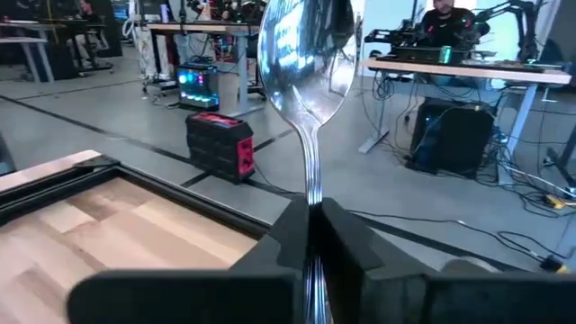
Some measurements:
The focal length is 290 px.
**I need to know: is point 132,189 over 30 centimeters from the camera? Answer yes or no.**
yes

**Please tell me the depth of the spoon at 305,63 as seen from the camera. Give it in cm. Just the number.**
11.2

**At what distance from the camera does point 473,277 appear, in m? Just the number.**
0.034

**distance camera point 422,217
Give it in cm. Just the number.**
164.3

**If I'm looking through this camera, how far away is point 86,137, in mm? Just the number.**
2664

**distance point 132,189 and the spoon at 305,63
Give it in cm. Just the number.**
51.8

